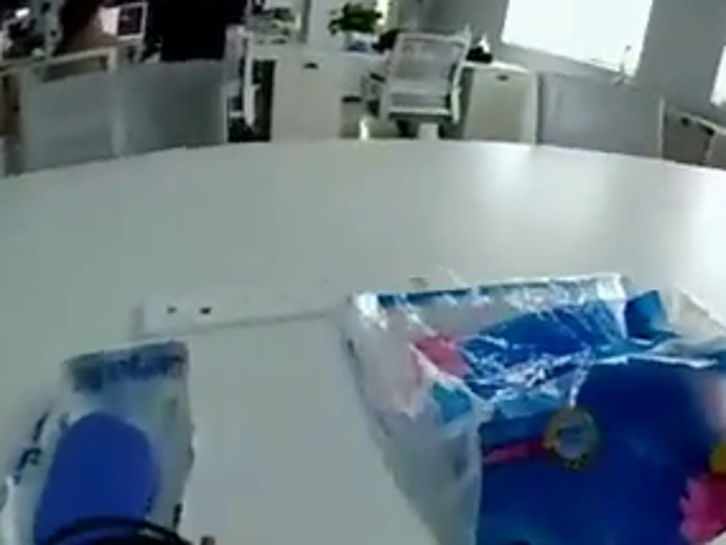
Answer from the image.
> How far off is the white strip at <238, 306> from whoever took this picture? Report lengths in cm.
45.8 cm.
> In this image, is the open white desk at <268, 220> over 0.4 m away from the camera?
Yes.
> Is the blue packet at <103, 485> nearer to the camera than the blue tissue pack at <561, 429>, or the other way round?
The blue tissue pack.
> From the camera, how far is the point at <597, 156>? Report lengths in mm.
1109 mm.
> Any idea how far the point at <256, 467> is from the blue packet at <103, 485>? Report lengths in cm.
9.4 cm.
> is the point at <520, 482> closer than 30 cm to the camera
Yes.
